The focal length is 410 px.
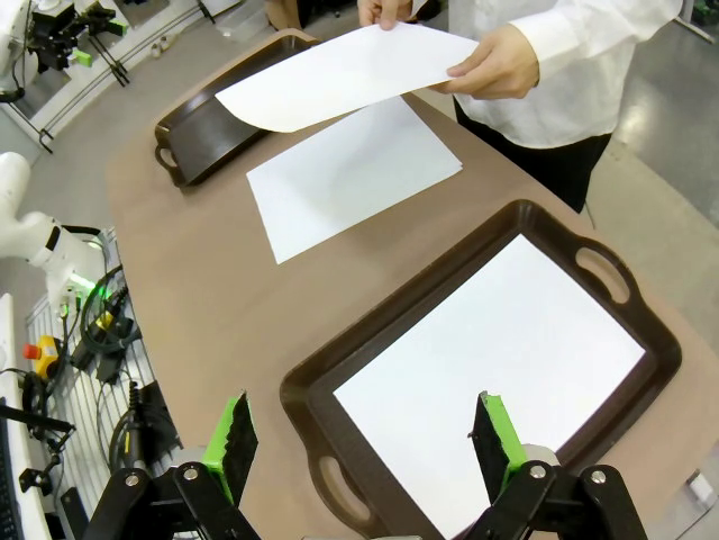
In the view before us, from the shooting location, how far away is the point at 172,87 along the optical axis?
2.740m

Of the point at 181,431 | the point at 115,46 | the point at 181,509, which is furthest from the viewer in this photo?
the point at 115,46

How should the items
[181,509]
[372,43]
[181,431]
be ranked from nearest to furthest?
[181,509] < [372,43] < [181,431]

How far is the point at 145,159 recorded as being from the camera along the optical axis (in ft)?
2.645

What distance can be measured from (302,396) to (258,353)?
0.095 meters

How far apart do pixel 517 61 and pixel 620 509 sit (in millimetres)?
398

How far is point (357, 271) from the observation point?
525mm

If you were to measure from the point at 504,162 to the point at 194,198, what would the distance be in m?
0.528

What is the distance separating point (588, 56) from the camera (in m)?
0.364

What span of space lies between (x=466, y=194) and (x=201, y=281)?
0.412 metres

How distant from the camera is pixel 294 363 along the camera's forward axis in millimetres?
493

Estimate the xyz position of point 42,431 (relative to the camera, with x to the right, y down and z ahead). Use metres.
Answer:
(-0.774, 0.363, 0.717)

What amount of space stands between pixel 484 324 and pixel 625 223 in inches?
48.02

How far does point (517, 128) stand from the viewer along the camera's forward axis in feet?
2.075

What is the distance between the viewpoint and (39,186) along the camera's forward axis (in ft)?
9.475

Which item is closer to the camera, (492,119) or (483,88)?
(483,88)

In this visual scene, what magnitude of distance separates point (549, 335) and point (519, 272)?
0.085 m

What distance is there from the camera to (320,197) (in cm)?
59.9

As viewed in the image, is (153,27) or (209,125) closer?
(209,125)

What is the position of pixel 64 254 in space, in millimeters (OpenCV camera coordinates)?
(-679, -62, 756)

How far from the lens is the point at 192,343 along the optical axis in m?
0.549

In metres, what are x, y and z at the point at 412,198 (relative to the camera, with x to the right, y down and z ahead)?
(0.073, -0.116, 0.554)

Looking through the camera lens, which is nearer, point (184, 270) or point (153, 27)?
point (184, 270)
